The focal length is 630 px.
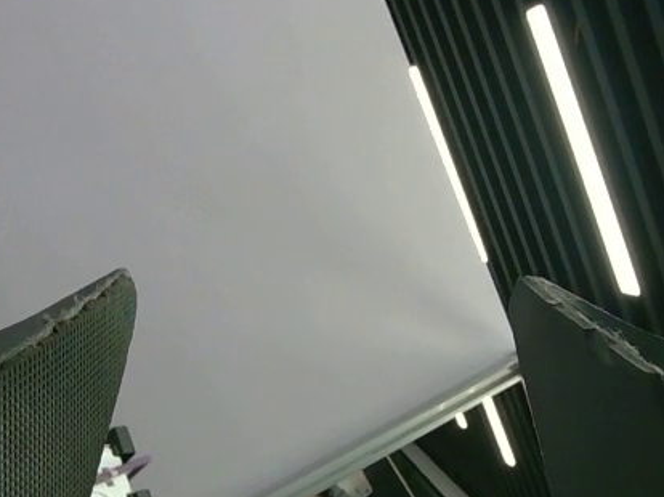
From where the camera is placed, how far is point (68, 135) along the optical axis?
2.498ft

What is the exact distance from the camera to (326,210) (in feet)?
2.75

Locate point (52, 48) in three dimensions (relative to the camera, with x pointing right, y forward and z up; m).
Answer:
(-0.340, 0.752, 0.242)

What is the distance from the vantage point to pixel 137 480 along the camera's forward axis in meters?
0.80

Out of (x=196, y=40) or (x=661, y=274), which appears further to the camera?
(x=661, y=274)

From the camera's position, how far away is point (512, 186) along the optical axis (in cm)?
322.6

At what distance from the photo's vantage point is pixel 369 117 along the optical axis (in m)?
0.85

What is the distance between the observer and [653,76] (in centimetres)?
230.8

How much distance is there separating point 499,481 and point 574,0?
231.1 centimetres

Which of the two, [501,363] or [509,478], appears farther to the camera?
[509,478]

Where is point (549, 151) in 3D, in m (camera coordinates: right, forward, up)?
(1.008, 2.881, 0.451)

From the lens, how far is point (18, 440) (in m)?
0.09

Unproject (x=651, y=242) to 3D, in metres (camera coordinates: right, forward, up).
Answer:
(1.384, 2.694, 0.025)

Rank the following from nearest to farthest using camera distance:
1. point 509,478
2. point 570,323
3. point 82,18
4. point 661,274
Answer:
1. point 570,323
2. point 82,18
3. point 661,274
4. point 509,478

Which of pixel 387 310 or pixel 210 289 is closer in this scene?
pixel 210 289

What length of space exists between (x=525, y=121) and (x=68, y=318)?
3.05 metres

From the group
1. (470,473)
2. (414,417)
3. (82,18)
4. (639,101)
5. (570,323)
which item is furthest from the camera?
(470,473)

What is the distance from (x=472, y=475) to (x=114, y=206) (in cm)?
308.1

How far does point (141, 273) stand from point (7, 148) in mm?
217

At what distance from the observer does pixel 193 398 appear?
0.81m

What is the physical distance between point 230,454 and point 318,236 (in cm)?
30.4

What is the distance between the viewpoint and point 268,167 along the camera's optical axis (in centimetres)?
81.8

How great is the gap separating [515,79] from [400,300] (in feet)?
7.56
